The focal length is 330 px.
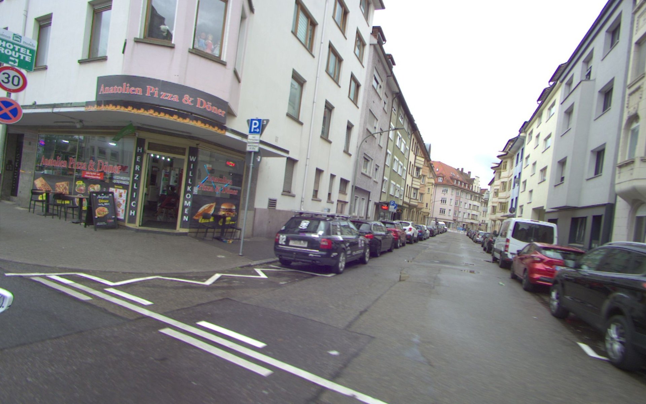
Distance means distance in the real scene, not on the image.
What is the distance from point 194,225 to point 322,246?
14.3ft

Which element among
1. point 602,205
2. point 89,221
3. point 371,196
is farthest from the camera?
point 371,196

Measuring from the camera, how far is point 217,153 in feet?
35.2

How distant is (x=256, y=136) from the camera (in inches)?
362

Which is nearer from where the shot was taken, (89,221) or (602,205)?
(89,221)

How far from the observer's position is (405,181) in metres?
45.2

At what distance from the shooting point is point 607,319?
16.5 feet

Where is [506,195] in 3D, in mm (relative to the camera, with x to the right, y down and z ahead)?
(28672, -2359, 52408)

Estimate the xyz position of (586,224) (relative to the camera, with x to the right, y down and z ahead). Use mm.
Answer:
(15145, 759, 19176)

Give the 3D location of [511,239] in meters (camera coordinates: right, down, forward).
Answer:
(8.24, 1.20, 14.62)

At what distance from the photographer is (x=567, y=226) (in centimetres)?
2105

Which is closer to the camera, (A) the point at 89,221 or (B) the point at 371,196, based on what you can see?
(A) the point at 89,221

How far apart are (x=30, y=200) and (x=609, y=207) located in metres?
24.5

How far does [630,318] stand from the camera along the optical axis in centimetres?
489

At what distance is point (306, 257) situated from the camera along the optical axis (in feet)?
27.1

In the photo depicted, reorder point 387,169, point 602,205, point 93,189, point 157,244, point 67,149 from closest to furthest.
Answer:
point 157,244, point 93,189, point 67,149, point 602,205, point 387,169

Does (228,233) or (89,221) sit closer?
(89,221)

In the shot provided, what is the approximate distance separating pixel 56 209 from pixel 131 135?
455 cm

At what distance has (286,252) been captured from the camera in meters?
8.44

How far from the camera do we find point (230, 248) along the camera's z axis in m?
9.86

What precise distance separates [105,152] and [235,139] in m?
8.67

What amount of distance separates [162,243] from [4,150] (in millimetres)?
10384

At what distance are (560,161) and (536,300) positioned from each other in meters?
17.9
